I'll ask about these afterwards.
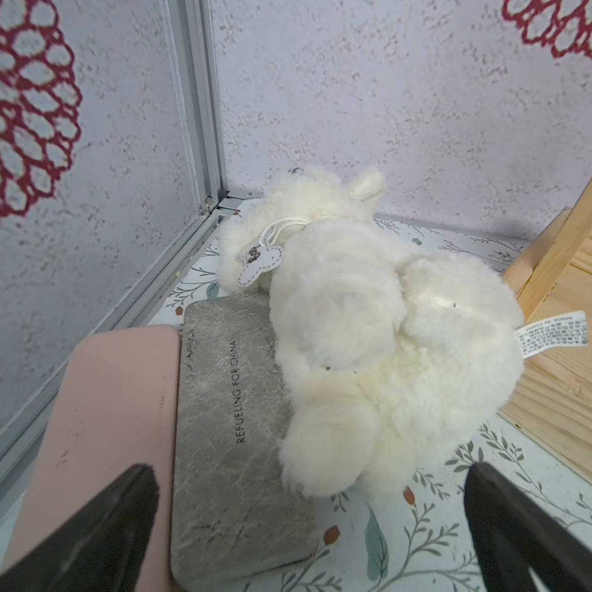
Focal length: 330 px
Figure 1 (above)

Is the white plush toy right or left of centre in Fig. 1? Right.
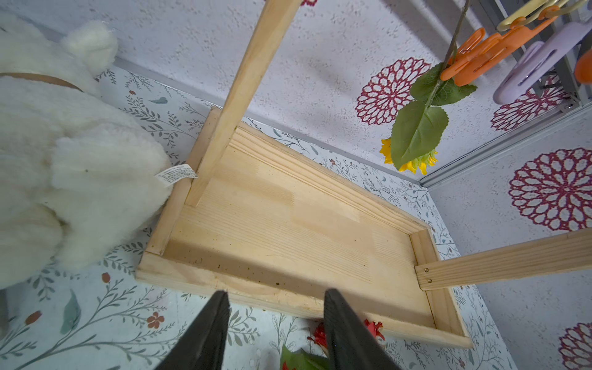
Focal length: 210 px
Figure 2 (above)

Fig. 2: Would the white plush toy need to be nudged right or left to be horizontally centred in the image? Right.
